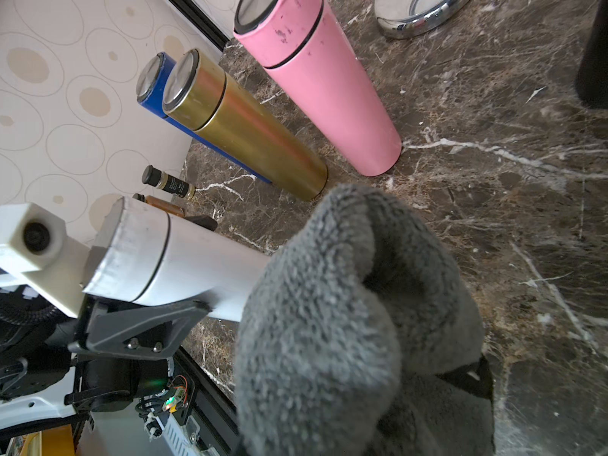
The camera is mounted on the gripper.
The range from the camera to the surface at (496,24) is 0.296 m.
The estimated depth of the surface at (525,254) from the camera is 0.232 m.
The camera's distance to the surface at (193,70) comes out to 0.212 m.
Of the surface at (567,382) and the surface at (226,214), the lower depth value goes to the surface at (567,382).
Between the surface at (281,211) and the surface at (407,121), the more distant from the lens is the surface at (281,211).
